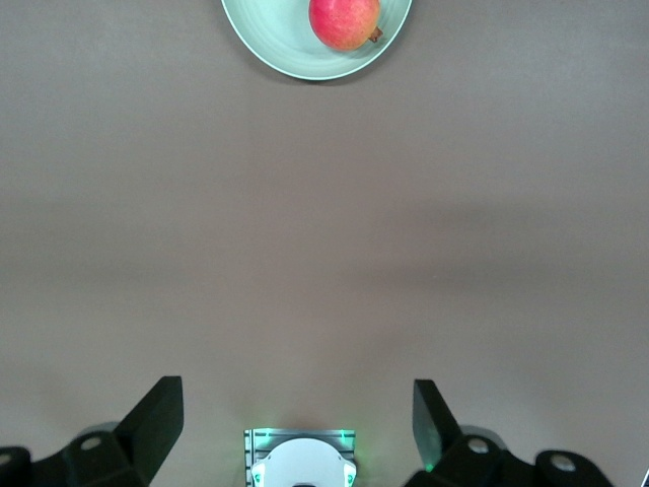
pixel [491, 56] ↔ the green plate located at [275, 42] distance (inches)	10.7
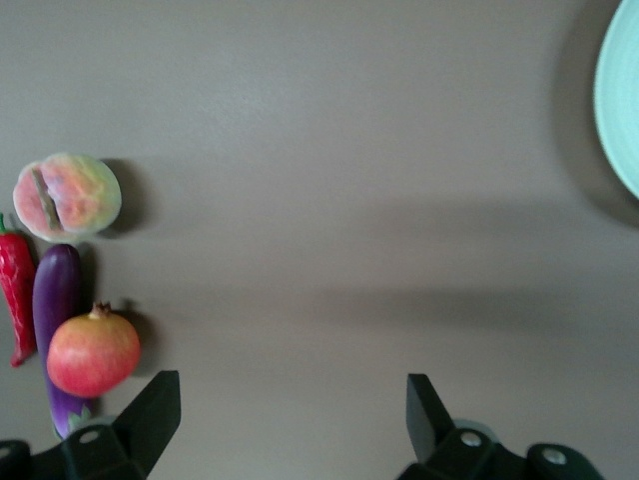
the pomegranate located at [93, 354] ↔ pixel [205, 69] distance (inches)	10.6
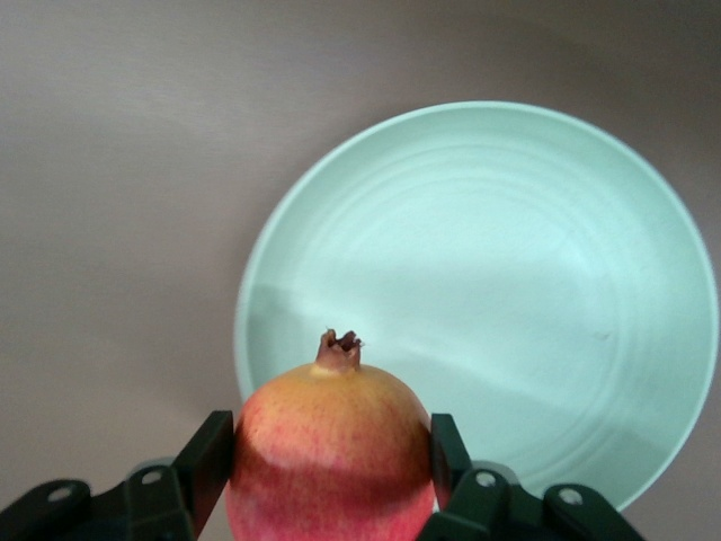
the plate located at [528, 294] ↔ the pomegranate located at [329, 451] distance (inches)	5.6
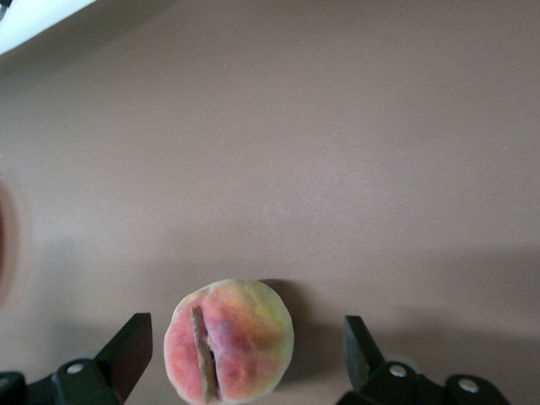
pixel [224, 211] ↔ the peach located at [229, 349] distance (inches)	4.4
